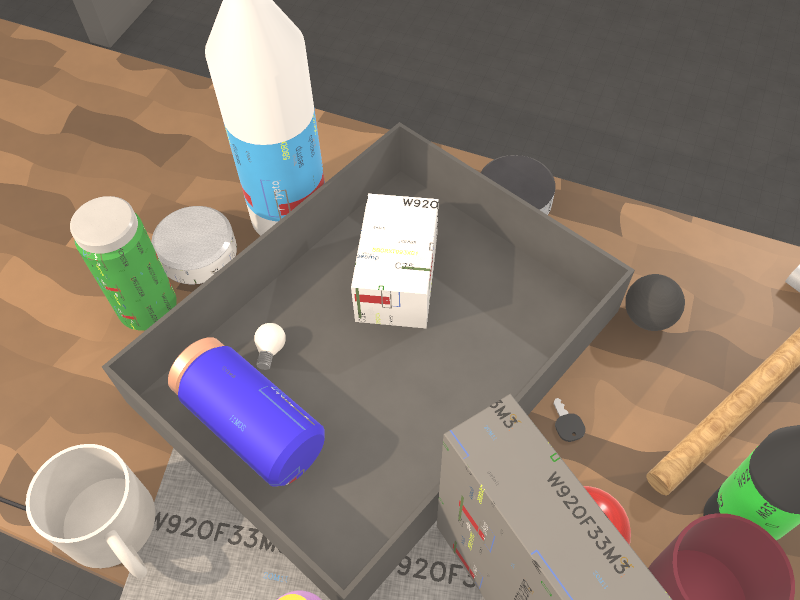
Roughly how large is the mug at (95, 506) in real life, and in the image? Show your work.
Actual span ≈ 10.6 cm
Opposite edges: (28, 491), (154, 519)
Span in the image = √((154 − 28)² + (519 − 491)²) = 129 px
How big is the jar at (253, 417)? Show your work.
Actual span ≈ 15.5 cm
Opposite edges: (182, 352), (308, 467)
Span in the image = √((308 − 182)² + (467 − 352)²) = 171 px
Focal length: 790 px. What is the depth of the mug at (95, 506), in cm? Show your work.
Depth = focal length × actual span ÷ span in the image = 790 × 10.6 ÷ 129 = 64.9 cm
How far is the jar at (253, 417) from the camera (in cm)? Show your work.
Depth = focal length × actual span ÷ span in the image = 790 × 15.5 ÷ 171 = 71.6 cm
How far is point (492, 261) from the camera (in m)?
0.851
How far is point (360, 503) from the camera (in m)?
0.710
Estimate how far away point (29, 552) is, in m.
1.338
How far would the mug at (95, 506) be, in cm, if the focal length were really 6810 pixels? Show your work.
Depth = focal length × actual span ÷ span in the image = 6810 × 10.6 ÷ 129 = 559.6 cm
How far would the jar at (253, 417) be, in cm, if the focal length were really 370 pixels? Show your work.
Depth = focal length × actual span ÷ span in the image = 370 × 15.5 ÷ 171 = 33.5 cm
